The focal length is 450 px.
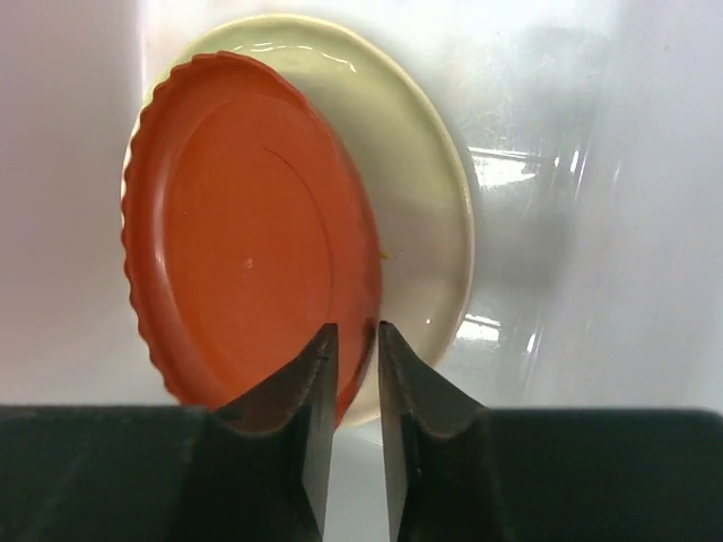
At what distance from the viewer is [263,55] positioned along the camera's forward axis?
0.22 metres

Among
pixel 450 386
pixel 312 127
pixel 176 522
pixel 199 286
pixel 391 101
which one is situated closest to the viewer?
pixel 176 522

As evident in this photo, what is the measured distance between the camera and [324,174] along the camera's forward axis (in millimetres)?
175

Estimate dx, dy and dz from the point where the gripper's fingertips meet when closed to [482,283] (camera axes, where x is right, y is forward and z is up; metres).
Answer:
(0.057, 0.055, 0.015)

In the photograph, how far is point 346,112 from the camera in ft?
0.67

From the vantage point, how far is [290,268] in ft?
0.65

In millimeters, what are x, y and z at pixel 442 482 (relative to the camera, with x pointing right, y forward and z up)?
(8, 45, -21)

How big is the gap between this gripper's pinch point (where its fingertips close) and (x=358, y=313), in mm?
23

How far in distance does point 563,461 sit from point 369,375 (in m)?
0.20

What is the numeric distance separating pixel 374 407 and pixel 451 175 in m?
0.12

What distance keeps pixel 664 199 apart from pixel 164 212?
23.5 cm

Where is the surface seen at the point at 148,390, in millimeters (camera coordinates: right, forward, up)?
(-140, 289, -75)

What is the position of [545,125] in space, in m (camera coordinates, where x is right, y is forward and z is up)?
(0.074, 0.179, 0.061)

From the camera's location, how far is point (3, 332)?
0.23 meters

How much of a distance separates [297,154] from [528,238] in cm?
10.4

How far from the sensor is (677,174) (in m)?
0.17

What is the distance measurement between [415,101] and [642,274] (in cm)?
11.8

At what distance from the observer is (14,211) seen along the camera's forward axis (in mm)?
225

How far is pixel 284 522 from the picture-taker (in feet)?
0.20

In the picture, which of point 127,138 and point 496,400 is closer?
point 496,400

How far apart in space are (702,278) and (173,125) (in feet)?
0.79

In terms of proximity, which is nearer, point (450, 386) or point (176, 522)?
point (176, 522)

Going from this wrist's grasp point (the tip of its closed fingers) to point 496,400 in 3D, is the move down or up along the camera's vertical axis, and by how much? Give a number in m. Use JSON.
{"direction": "down", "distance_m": 0.041}

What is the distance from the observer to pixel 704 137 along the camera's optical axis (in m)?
0.16

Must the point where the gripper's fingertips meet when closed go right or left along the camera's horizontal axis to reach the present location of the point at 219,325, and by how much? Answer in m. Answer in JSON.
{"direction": "left", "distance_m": 0.073}

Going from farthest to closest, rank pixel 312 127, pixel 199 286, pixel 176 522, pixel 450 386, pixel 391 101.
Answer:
1. pixel 199 286
2. pixel 391 101
3. pixel 312 127
4. pixel 450 386
5. pixel 176 522

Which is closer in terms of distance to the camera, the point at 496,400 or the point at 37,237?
the point at 496,400
